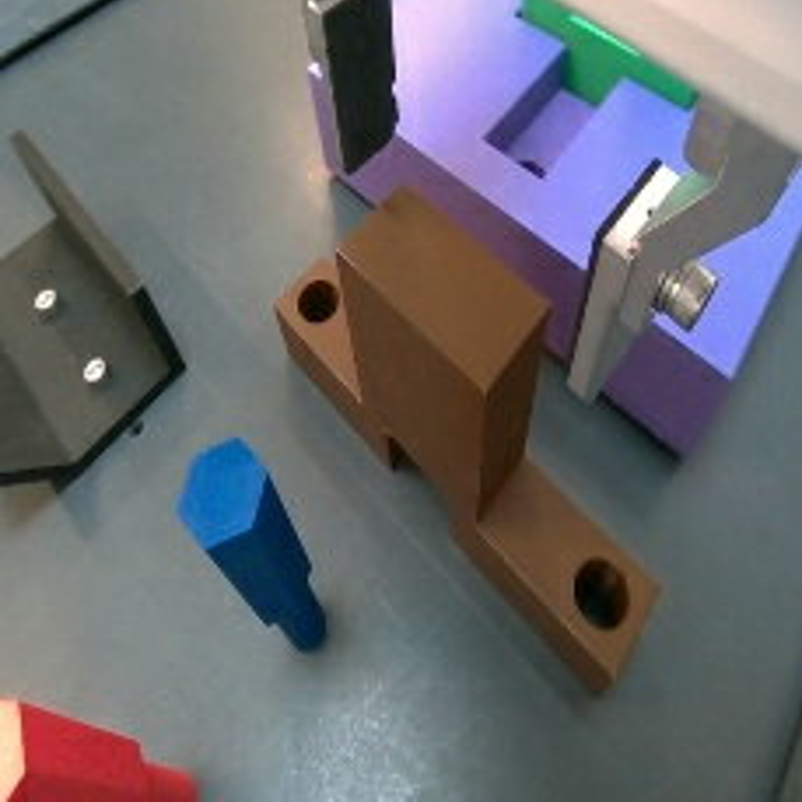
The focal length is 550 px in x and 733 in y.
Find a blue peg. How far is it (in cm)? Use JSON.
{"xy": [253, 537], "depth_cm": 13.3}
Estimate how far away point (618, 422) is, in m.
0.251
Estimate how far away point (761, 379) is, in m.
0.259
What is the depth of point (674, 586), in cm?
21.9
